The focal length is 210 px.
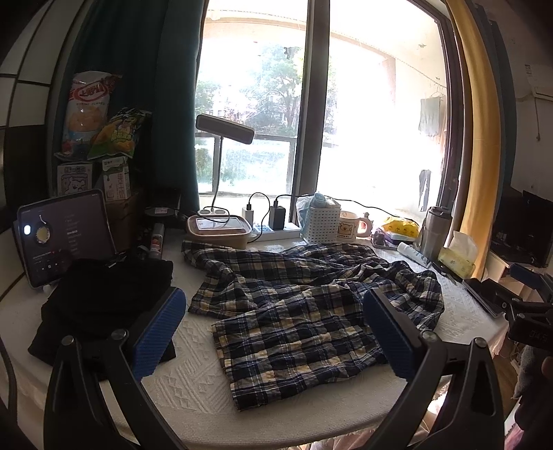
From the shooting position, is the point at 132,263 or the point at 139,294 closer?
the point at 139,294

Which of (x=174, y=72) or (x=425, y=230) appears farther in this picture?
(x=425, y=230)

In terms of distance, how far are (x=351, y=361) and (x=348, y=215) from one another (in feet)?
1.604

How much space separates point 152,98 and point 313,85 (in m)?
0.491

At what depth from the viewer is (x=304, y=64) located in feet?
1.820

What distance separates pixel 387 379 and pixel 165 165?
68.9 centimetres

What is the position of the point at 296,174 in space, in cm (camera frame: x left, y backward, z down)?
(-8.0, -72.5, -19.3)

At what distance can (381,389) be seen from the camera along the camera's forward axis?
0.212 m

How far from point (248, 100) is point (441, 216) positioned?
734mm

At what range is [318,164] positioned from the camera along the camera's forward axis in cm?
68.6

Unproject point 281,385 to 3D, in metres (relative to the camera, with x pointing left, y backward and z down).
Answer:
(-0.009, -0.196, 0.178)

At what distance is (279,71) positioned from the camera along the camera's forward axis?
0.617m

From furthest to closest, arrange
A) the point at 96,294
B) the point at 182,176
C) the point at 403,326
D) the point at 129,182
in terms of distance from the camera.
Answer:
the point at 182,176 > the point at 129,182 > the point at 96,294 > the point at 403,326

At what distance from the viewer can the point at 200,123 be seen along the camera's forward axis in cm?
46.3

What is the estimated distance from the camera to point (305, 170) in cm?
68.8

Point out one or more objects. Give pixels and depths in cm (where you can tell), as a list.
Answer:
- tablet (65, 235)
- folded black garment (104, 304): 26.4 cm
- plaid pants (297, 304): 30.8 cm
- worktop (193, 378): 21.7 cm

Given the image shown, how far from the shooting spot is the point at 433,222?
48.5 centimetres

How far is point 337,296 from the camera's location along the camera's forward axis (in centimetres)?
32.2
